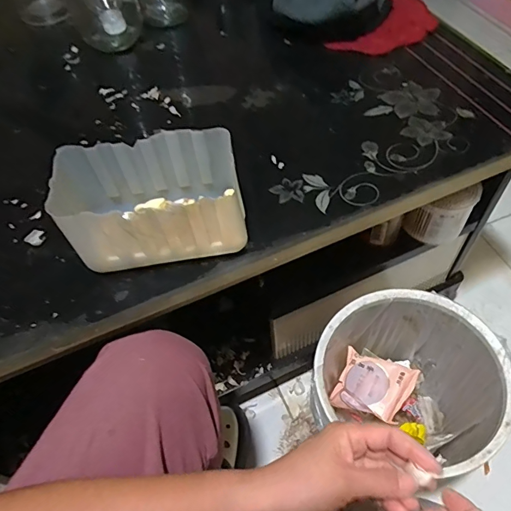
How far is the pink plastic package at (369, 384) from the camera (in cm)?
62.2
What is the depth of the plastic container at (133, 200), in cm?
39.9
